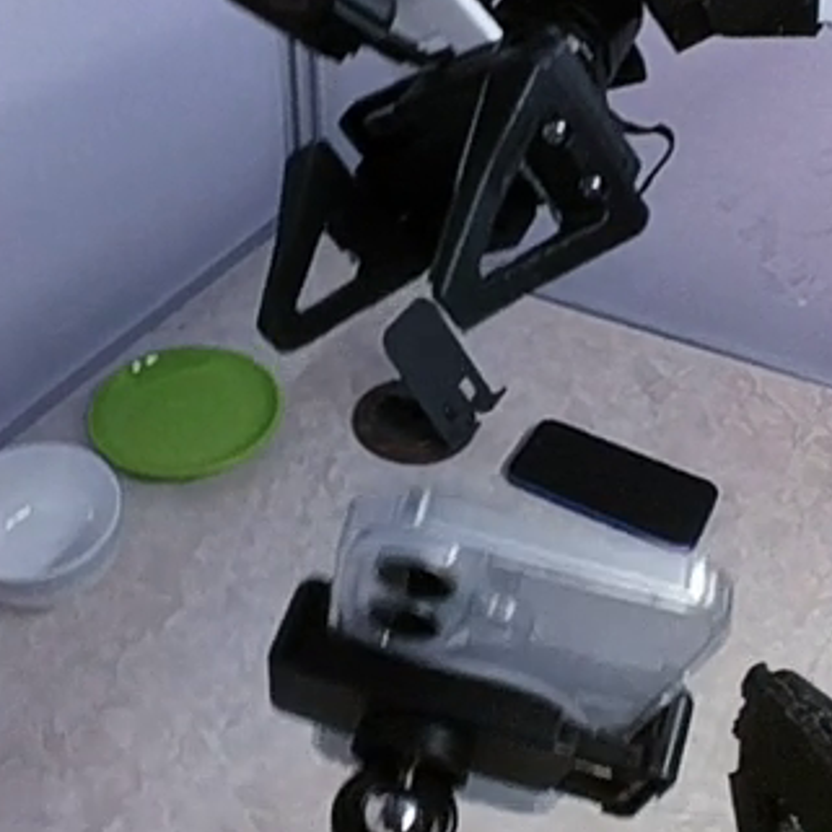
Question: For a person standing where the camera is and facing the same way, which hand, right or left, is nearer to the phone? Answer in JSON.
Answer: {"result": "right"}

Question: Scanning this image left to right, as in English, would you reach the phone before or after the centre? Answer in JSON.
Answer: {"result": "after"}

